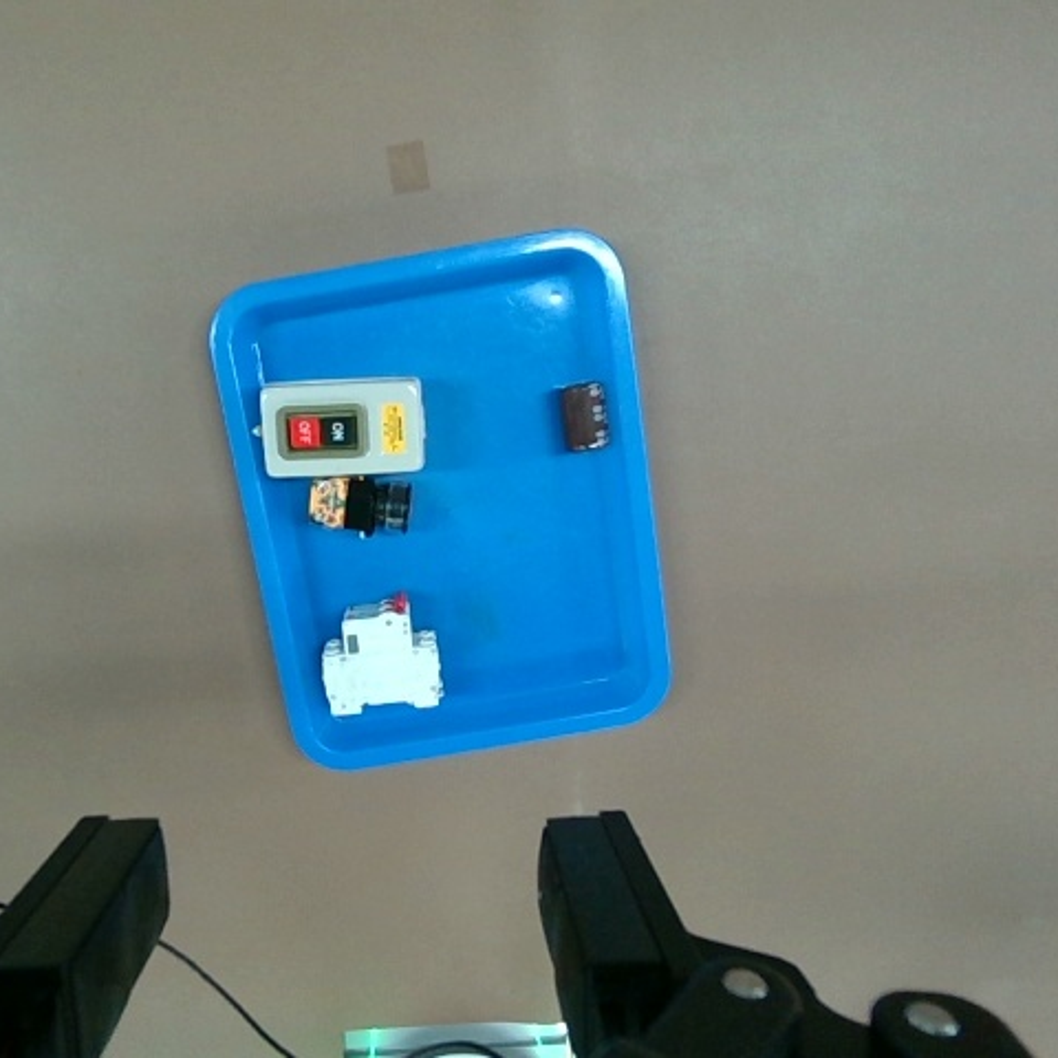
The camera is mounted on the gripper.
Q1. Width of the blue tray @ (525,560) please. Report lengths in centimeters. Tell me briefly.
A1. Somewhere near 26.3 centimeters.

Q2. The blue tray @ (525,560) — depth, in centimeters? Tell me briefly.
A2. Depth: 59.9 centimeters.

